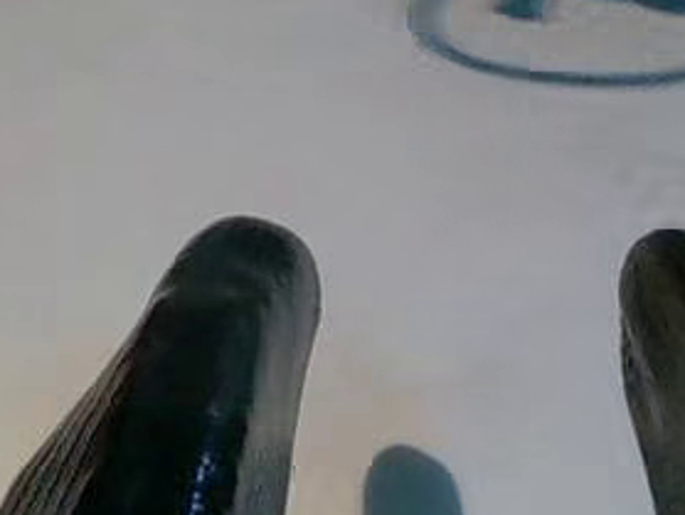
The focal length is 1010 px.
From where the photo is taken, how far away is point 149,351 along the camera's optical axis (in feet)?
0.251

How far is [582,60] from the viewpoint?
0.270m

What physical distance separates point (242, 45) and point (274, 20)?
16 mm

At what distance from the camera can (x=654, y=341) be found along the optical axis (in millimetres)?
94

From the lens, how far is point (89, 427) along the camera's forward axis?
7.2 cm

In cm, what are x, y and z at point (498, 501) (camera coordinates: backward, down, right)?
(-16.8, 4.0, 2.6)

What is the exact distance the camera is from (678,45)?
27.5cm

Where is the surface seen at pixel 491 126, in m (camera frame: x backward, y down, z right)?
(-0.249, -0.033, 0.037)

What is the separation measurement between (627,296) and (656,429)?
0.014 metres

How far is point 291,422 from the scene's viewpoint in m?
0.099

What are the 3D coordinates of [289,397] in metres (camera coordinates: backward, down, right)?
(-0.094, 0.013, -0.005)

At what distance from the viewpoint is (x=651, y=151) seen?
23.9 cm

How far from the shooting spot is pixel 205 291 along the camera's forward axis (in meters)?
0.083

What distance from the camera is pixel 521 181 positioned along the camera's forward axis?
23.3 centimetres
